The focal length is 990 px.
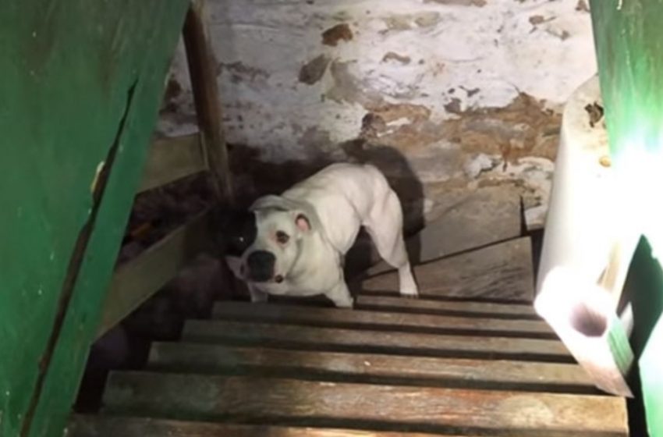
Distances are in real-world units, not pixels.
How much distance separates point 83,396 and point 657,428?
169cm

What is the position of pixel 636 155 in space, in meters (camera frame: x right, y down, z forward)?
(0.55, -0.11, 1.77)

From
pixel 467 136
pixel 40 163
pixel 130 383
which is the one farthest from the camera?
pixel 467 136

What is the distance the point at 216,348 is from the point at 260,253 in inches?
12.5

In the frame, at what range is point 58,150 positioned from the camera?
1384 millimetres

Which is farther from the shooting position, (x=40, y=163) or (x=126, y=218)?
(x=126, y=218)

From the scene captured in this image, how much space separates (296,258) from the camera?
2564mm

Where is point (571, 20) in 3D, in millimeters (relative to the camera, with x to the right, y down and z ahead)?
(647, -533, 2656)

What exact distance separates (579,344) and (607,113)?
592mm

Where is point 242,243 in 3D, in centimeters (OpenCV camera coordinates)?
(-22, 6, 250)

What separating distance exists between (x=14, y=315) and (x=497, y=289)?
2.16m

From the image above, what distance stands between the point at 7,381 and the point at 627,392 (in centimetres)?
129

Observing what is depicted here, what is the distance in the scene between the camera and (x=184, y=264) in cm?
271

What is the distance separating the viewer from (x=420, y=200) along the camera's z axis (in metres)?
3.29

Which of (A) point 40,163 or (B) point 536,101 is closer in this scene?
(A) point 40,163

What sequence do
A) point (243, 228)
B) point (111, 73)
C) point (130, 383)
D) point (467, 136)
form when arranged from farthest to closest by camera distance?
1. point (467, 136)
2. point (243, 228)
3. point (130, 383)
4. point (111, 73)

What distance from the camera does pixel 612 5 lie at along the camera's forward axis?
194 cm

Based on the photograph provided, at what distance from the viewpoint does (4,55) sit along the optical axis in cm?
115

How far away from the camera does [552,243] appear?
2.71 meters

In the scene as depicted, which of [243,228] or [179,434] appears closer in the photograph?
[179,434]

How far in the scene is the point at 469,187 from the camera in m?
3.24

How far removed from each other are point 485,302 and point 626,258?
1209 millimetres

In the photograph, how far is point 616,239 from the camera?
217cm
